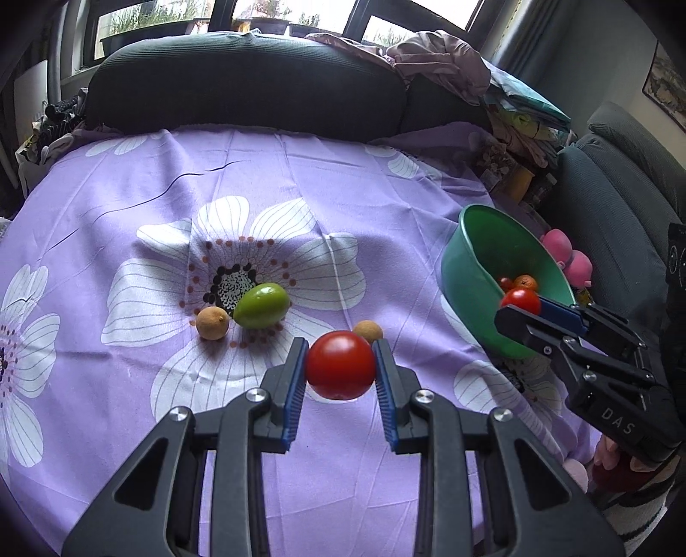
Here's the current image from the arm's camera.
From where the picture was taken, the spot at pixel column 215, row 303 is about 7.8 inches away.
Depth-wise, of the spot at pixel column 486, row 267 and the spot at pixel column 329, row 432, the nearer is the spot at pixel column 329, row 432.
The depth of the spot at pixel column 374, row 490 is 5.4 inches.
